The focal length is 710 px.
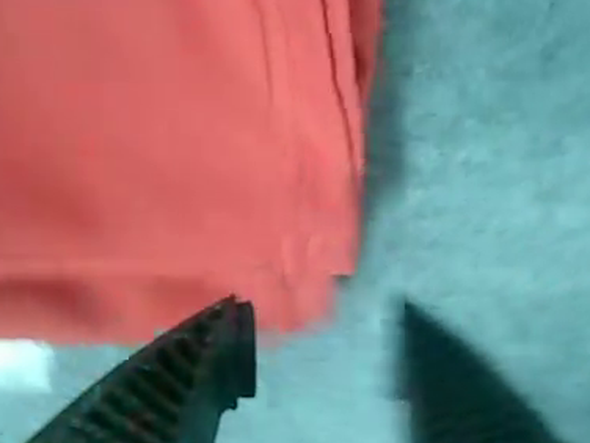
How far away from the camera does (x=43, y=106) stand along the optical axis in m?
0.17

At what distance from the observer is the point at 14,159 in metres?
0.18

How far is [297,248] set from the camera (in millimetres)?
180

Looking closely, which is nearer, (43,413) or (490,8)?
(490,8)

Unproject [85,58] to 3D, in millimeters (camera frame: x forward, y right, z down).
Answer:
(171, -50, -39)

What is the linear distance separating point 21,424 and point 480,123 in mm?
151

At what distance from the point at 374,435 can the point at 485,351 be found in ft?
0.13

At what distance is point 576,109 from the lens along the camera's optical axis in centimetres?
17.0

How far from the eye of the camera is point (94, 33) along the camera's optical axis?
16.9 cm

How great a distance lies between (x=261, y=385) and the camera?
19.5 cm

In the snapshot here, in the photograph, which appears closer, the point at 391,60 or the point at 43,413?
the point at 391,60

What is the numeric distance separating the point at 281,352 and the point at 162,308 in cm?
3.4

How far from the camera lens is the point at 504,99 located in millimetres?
170

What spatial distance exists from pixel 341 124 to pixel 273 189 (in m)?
0.03

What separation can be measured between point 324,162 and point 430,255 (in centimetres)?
3.8

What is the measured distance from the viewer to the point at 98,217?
0.18 meters

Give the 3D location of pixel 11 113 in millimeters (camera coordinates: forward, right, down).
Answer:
(176, -70, -26)

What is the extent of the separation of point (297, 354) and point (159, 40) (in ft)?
0.29

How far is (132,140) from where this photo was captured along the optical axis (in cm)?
17.7

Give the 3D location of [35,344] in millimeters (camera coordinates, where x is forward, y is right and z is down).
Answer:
(196, -71, 34)
